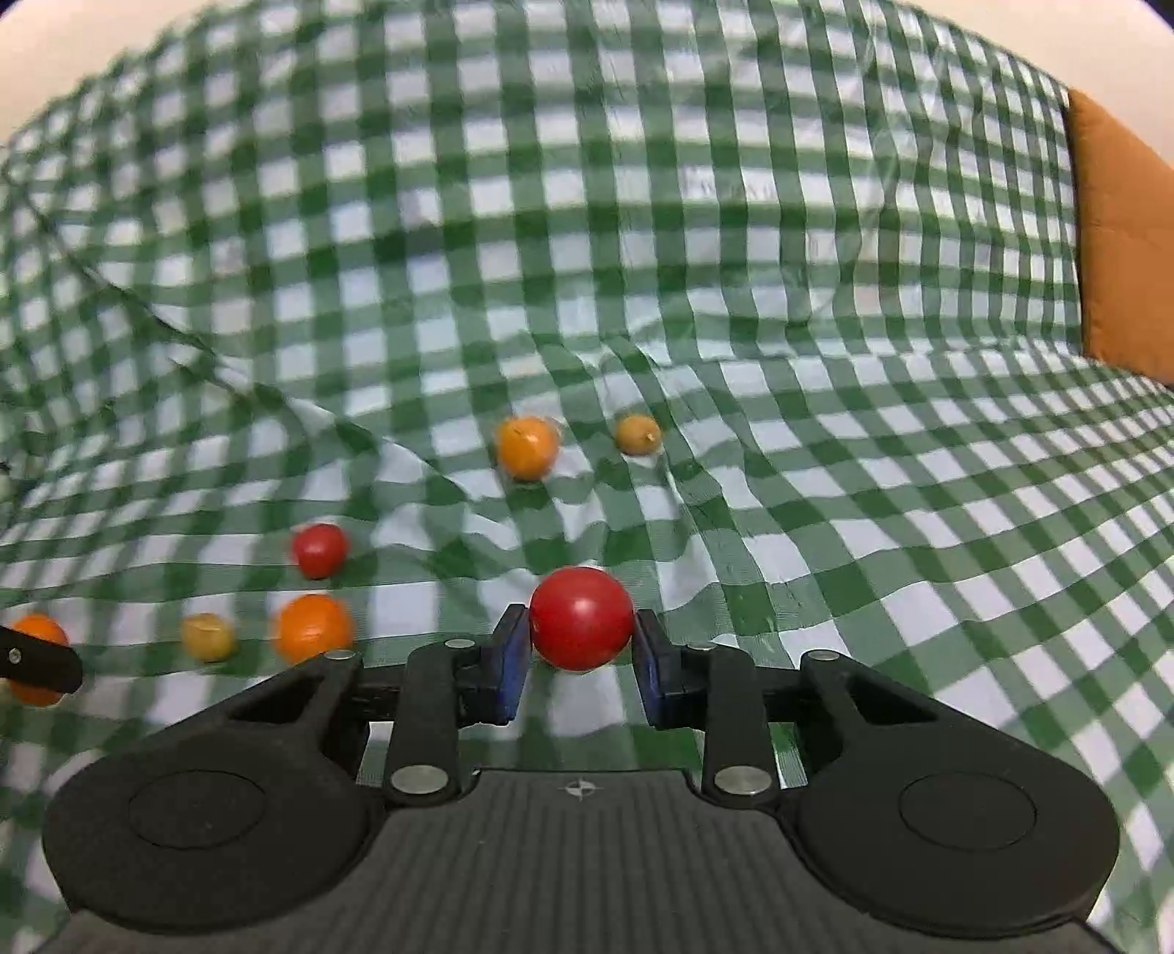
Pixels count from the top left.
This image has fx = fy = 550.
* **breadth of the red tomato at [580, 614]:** 1.0 in
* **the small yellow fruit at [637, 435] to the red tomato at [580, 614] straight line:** 9.0 in
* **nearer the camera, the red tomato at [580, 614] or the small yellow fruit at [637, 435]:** The red tomato
